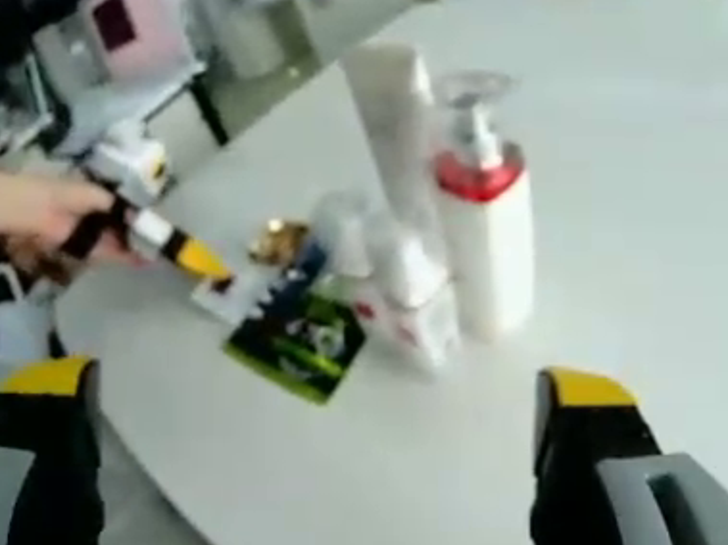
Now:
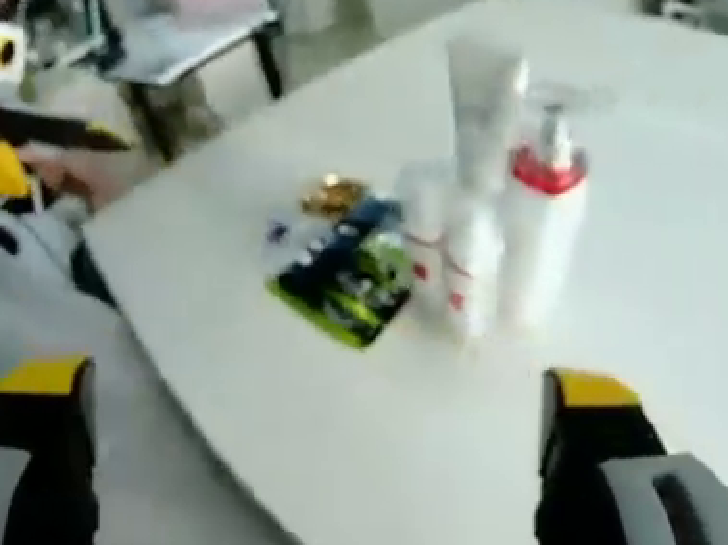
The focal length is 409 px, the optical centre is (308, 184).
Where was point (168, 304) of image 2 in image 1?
[130, 378]
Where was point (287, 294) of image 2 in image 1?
[241, 354]
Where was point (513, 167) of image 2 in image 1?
[438, 177]
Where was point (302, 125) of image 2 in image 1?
[245, 172]
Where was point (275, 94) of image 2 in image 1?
[221, 144]
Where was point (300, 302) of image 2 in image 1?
[255, 360]
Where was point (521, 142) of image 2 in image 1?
[440, 148]
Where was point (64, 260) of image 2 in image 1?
[41, 344]
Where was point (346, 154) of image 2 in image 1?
[290, 194]
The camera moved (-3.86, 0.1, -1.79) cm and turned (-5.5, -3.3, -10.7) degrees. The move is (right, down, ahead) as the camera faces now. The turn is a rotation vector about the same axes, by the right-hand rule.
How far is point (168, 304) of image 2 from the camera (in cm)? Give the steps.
In image 1: (130, 378)
Lens distortion: too large to triangulate
Depth by eye ≈ 36.2 cm
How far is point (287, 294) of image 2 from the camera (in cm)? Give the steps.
In image 1: (241, 354)
Lens distortion: too large to triangulate
Depth by eye ≈ 33.5 cm
